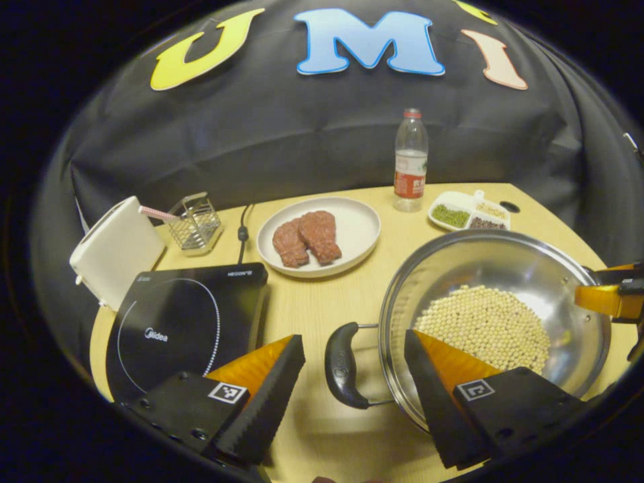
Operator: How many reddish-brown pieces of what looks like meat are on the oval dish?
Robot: There are two reddish-brown pieces on the oval dish.
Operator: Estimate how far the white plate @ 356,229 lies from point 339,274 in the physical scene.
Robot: 108 mm or so.
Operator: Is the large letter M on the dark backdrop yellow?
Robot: No, the large letter M is blue.
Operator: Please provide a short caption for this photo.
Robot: Cooking items on a wooden table
